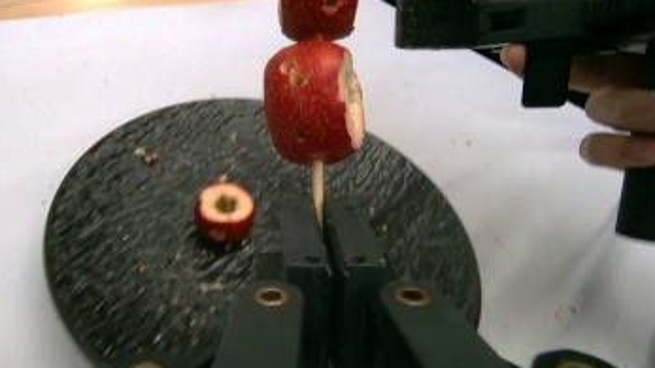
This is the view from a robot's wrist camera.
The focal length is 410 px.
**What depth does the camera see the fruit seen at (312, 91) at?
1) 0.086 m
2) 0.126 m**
1

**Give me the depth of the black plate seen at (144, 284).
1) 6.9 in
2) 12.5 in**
1

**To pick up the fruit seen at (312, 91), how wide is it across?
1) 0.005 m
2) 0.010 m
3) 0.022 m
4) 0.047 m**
3

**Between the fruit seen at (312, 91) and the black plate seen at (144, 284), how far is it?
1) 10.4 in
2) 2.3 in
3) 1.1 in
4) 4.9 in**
4

